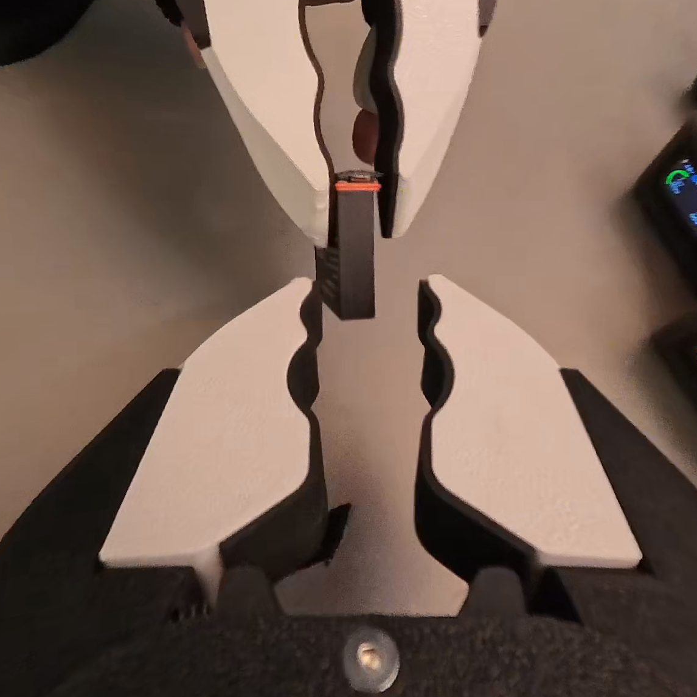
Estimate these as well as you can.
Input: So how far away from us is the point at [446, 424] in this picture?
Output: 8.2 cm
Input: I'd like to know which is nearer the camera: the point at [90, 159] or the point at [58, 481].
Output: the point at [58, 481]
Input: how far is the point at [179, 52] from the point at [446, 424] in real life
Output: 27.5 cm
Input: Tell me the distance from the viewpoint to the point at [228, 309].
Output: 21.0 cm
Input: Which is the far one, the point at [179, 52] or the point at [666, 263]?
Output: the point at [179, 52]
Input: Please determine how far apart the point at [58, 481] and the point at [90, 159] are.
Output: 21.0 cm
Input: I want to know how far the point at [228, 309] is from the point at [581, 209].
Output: 17.8 cm
